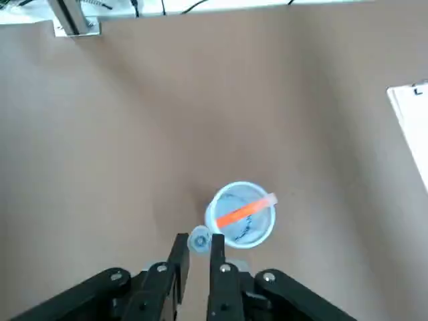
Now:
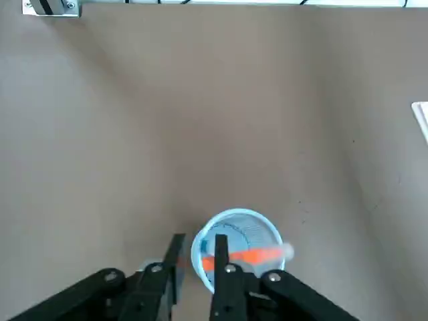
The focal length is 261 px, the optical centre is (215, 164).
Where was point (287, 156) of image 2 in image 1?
[278, 142]
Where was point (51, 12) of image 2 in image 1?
[78, 32]
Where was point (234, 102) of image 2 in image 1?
[233, 99]
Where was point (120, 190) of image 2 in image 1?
[147, 176]
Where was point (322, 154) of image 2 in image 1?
[307, 139]
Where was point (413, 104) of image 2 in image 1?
[388, 90]
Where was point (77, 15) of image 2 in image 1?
[98, 33]
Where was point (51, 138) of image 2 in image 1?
[90, 138]
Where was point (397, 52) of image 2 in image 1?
[376, 43]
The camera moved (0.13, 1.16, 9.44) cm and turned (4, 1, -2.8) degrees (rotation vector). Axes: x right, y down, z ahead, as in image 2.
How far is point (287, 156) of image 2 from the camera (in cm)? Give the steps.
In image 1: (278, 142)
Lens distortion: small
With the camera's turn undone = (278, 142) rotated by (-4, -1, 2.8) degrees = (274, 163)
Shift in x = 274 − 287 = -13 px
Pixels from centre = 274 − 215 = 59 px
Depth = (focal length × move right − pixels from centre × move ahead) / shift = (261 × 0.13 − 59 × 9.44) / (-13) = (33.93 − 556.96) / (-13) = -523.03 / (-13) = 40.2 cm
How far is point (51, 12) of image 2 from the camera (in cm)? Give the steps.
In image 1: (78, 32)
Lens distortion: small
With the camera's turn undone = (78, 32) rotated by (-4, -1, 2.8) degrees = (83, 47)
Shift in y = 47 − 12 = 35 px
Pixels from centre = 47 − 164 = -117 px
Depth = (focal length × move down − pixels from centre × move ahead) / shift = (261 × 1.16 − (-117) × 9.44) / 35 = (302.76 − (-1104.48)) / 35 = 1407.24 / 35 = 40.2 cm
